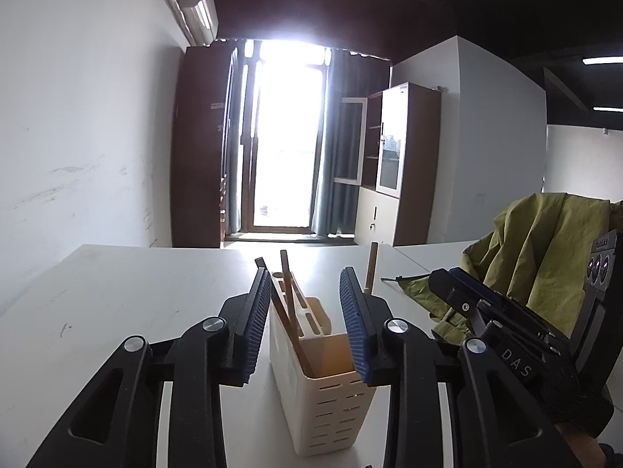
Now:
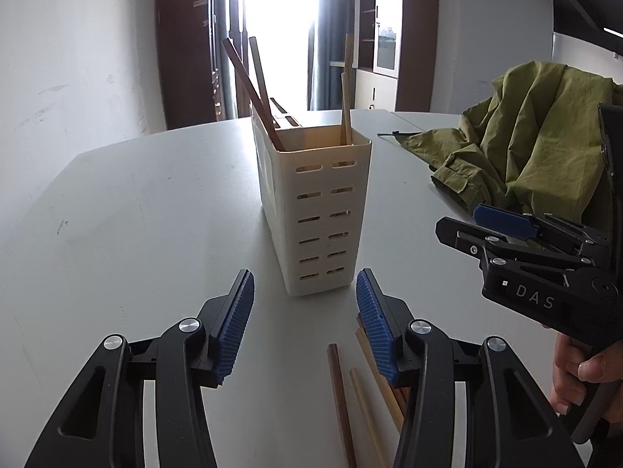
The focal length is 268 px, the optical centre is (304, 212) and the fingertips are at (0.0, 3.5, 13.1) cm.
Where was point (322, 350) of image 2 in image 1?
out of view
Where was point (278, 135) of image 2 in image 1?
[299, 344]
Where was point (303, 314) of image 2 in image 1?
out of view
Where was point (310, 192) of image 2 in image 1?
[329, 400]
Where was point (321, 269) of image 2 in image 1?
[329, 440]
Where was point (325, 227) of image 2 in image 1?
[337, 416]
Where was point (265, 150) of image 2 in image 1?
[285, 350]
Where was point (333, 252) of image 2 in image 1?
[340, 429]
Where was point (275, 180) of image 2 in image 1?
[296, 385]
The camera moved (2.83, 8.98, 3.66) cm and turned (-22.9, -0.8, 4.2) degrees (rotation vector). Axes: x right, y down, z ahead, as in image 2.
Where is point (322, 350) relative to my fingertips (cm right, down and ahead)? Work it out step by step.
Match in image 1: out of view, so can't triangulate
Depth ≈ 22.4 cm
Right of the camera ≈ 1.6 cm
Down from the camera ≈ 12.8 cm
Offset = (right, down, depth) - fingertips = (1.6, 12.8, 22.4) - (0.0, 3.5, 13.1) = (1.6, 9.3, 9.3) cm
Would the fingertips close on that exact spot? no
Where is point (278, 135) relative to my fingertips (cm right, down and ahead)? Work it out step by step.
Match in image 1: (299, 344)
Lens distortion: too large to triangulate
Depth ≈ 22.3 cm
Right of the camera ≈ -2.3 cm
Down from the camera ≈ -6.6 cm
Offset = (right, down, depth) - fingertips = (-2.3, -6.6, 22.3) - (0.0, 3.5, 13.1) = (-2.3, -10.1, 9.2) cm
Would the fingertips close on that exact spot? no
